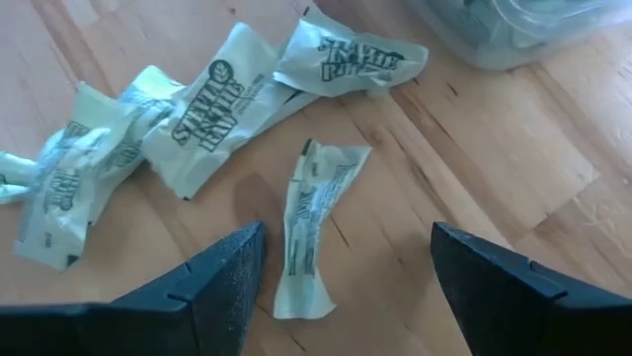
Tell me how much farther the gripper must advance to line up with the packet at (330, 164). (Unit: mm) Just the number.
14

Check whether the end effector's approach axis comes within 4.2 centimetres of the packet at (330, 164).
Yes.

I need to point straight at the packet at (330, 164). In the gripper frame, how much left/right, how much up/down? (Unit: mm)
7 left; 20 up

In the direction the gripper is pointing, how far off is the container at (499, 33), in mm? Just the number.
29

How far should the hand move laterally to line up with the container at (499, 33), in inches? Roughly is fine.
2 right

